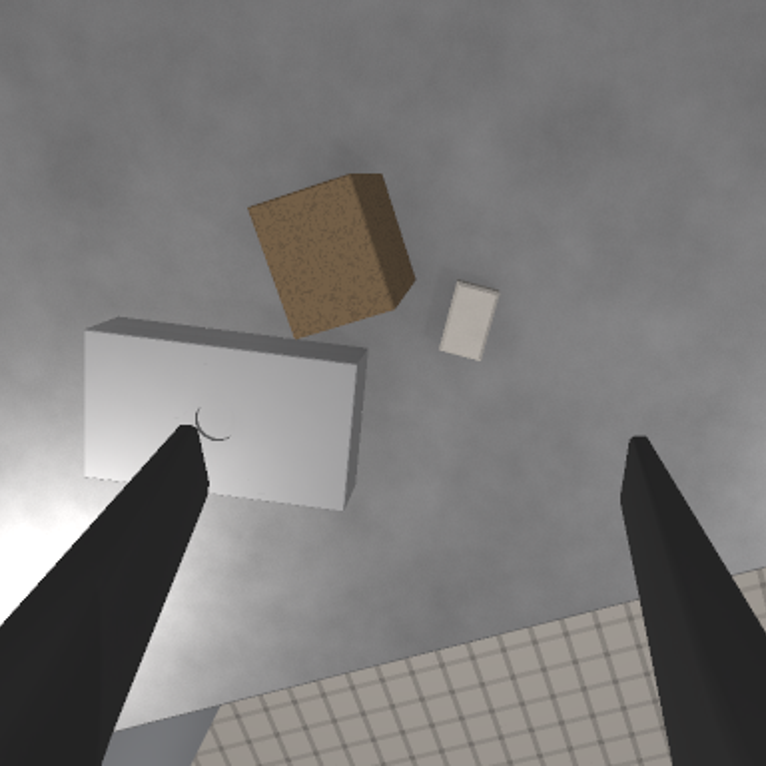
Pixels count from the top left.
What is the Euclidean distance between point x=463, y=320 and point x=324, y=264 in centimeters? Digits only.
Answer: 9.9
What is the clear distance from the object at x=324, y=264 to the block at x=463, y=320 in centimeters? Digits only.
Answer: 1.9
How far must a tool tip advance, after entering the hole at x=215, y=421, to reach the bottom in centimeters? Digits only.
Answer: 0.3
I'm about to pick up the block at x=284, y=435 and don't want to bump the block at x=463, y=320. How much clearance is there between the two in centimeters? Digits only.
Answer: 3.6
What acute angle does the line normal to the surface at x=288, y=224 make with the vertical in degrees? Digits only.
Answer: 0
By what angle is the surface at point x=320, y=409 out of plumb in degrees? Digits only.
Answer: 90
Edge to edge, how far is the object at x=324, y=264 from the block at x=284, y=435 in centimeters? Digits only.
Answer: 2.0
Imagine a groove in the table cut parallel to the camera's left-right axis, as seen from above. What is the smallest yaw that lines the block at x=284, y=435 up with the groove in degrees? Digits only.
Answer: 6
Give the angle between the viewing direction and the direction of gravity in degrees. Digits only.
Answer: 16
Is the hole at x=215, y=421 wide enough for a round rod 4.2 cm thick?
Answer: No
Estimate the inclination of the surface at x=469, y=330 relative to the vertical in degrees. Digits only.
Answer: 90
